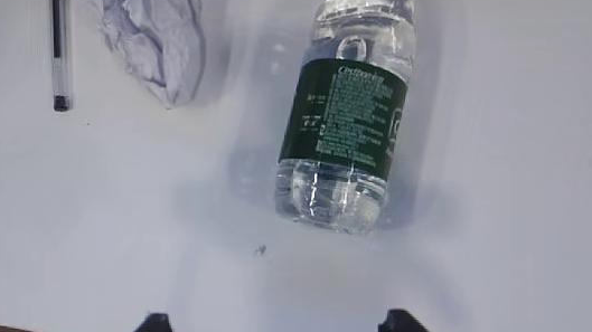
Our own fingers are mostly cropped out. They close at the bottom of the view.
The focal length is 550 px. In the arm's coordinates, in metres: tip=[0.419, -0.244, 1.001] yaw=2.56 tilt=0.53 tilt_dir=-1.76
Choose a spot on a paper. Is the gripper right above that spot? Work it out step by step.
Paper: at (147, 3)
Where the gripper would land: (342, 275)
Offset right in the image ~ -0.109 m
Offset up in the image ~ 0.160 m
Image right, in the arm's axes = (cos(yaw), sin(yaw)) = (cos(2.56), sin(2.56)) = (-0.836, 0.549)
Image up, in the arm's axes = (-sin(yaw), cos(yaw)) = (-0.549, -0.836)
Move = offset right * image right + offset up * image up = -0.109 * (-0.836, 0.549) + 0.160 * (-0.549, -0.836) = (0.003, -0.194) m
New position = tip + move = (0.419, -0.244) + (0.003, -0.194) = (0.422, -0.438) m
Distance to move = sqrt(0.003**2 + (-0.194)**2) = 0.194 m
Lined up (within 0.02 m)? 0.194 >= 0.02, so no
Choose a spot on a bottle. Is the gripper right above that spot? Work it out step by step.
Bottle: at (338, 143)
Where the gripper would land: (342, 275)
Offset right in the image ~ 0.003 m
Offset up in the image ~ 0.069 m
Image right, in the arm's axes = (cos(yaw), sin(yaw)) = (cos(2.56), sin(2.56)) = (-0.836, 0.549)
Image up, in the arm's axes = (-sin(yaw), cos(yaw)) = (-0.549, -0.836)
Move = offset right * image right + offset up * image up = 0.003 * (-0.836, 0.549) + 0.069 * (-0.549, -0.836) = (-0.040, -0.056) m
New position = tip + move = (0.419, -0.244) + (-0.040, -0.056) = (0.379, -0.300) m
Distance to move = sqrt((-0.040)**2 + (-0.056)**2) = 0.069 m
Lined up (within 0.02 m)? 0.069 >= 0.02, so no
